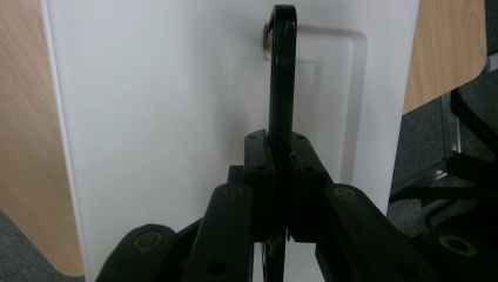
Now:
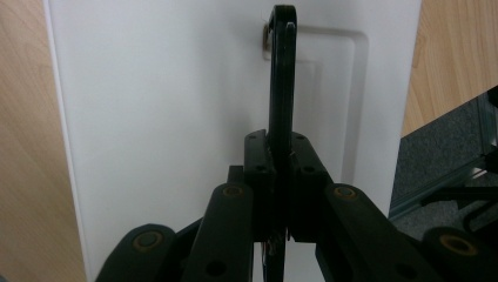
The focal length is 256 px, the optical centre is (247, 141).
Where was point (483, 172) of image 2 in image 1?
[444, 174]
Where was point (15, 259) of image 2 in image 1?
[40, 225]
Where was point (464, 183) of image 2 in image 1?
[427, 184]
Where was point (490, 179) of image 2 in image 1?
[450, 180]
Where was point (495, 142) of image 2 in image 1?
[455, 148]
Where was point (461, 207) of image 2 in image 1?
[424, 205]
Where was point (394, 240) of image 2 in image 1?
on the gripper
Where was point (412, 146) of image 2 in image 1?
hidden
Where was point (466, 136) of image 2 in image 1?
[431, 141]
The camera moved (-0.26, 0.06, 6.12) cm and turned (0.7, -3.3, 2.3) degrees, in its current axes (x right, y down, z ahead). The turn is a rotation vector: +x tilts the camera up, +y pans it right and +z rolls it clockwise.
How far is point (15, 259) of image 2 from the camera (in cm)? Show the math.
Same point in image 1: (40, 225)
Lens distortion: small
Corrected for the turn = (40, 225) rotated by (-0.7, 3.3, -2.3) degrees = (66, 232)
Shift in x = 66 - 15 = 51 px
Pixels from centre = 66 - 247 = -181 px
Depth = (focal length * move right - pixels from centre * move ahead) / shift = (256 * (-0.26) - (-181) * 6.12) / 51 = (-66.56 - (-1107.72)) / 51 = 1041.16 / 51 = 20.4 cm
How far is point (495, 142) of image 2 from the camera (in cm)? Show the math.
Same point in image 1: (455, 148)
Lens distortion: small
Corrected for the turn = (455, 148) rotated by (-0.7, 3.3, -2.3) degrees = (481, 142)
Shift in x = 481 - 495 = -14 px
Pixels from centre = 481 - 247 = 234 px
Depth = (focal length * move right - pixels from centre * move ahead) / shift = (256 * (-0.26) - 234 * 6.12) / (-14) = (-66.56 - 1432.08) / (-14) = -1498.64 / (-14) = 107.0 cm
